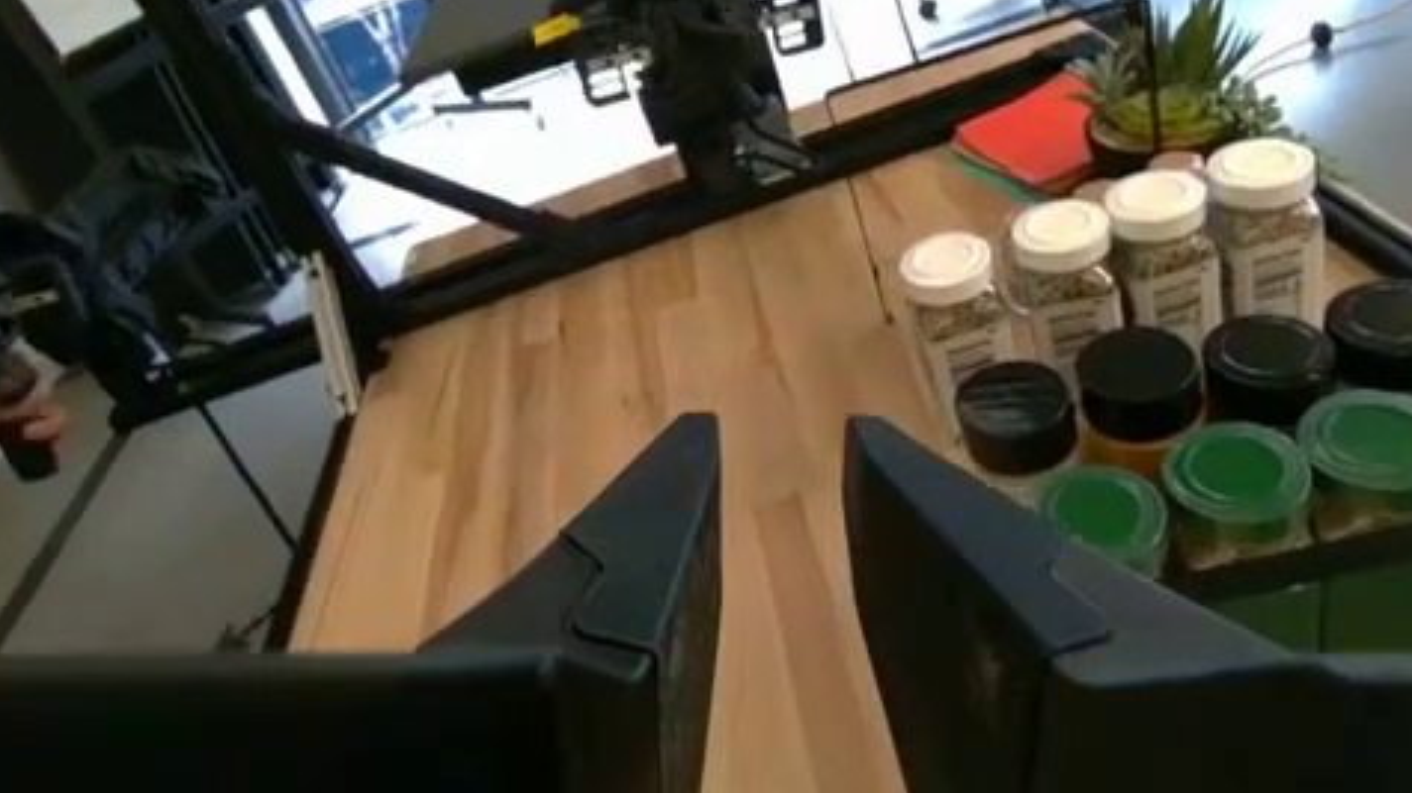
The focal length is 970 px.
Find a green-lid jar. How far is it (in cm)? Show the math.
Location: (1235, 473)
Edge pixels: (1225, 425), (1254, 555)
Apparent span = √((1254 − 1225)² + (555 − 425)²) = 133 px
Real span ≈ 4.5 cm
Depth = focal length × real span / apparent span = 970 × 4.5 / 133 = 32.8 cm
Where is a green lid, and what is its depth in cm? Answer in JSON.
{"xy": [1380, 444], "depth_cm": 31.1}
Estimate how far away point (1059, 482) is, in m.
0.339
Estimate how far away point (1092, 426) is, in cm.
37.5
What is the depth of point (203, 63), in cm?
77.2
